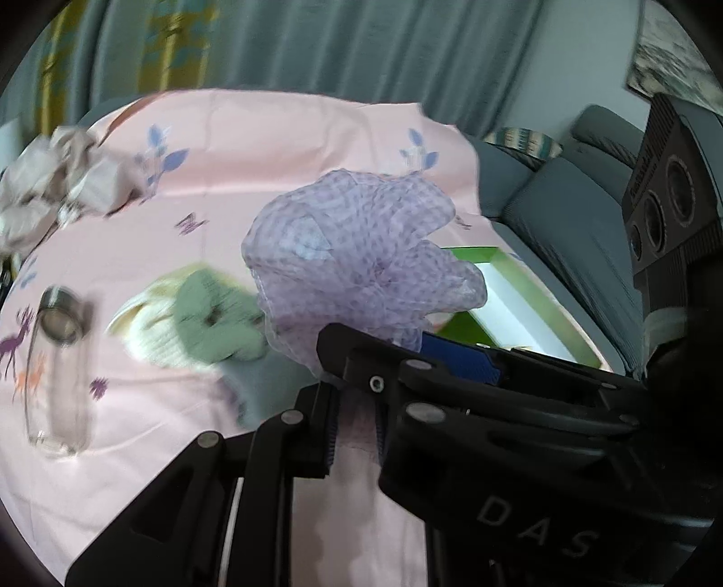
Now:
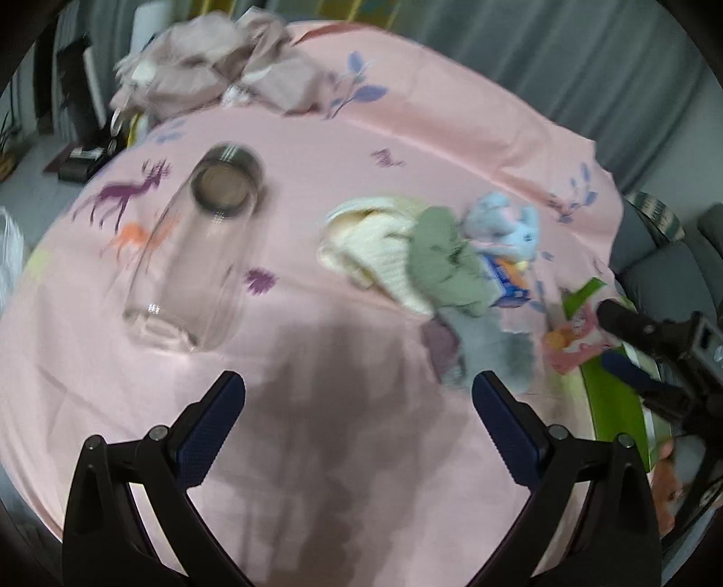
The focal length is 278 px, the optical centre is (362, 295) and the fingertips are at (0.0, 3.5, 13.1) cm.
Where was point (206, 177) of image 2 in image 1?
[47, 321]
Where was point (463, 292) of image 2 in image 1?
[221, 347]
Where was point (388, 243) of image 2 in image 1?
[156, 329]
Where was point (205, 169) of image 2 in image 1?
[43, 316]
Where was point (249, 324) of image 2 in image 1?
[101, 424]
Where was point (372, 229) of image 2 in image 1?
[136, 325]
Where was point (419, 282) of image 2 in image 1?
[190, 351]
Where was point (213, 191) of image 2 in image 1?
[56, 327]
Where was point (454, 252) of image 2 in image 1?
[211, 312]
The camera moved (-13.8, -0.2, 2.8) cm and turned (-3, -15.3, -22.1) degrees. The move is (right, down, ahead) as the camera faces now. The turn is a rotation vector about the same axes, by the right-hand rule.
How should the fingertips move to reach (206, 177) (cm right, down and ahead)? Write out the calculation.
Match in image 1: (47, 321)
Lens distortion: too large to triangulate
Depth ≈ 19.3 cm
Right of the camera ≈ -13.2 cm
Down from the camera ≈ -10.0 cm
From the fingertips = (right, down, depth) - fingertips = (-13.2, -10.0, 19.3) - (0.0, 3.5, 13.1) = (-13.2, -13.5, 6.2) cm
Would closing now pinch that exact spot? no
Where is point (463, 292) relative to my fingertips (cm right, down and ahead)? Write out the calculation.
Match in image 1: (221, 347)
Lens distortion: too large to triangulate
Depth ≈ 19.9 cm
Right of the camera ≈ 7.6 cm
Down from the camera ≈ -0.3 cm
From the fingertips = (right, down, depth) - fingertips = (7.6, -0.3, 19.9) - (0.0, 3.5, 13.1) = (7.6, -3.8, 6.8) cm
Would closing now pinch that exact spot? no
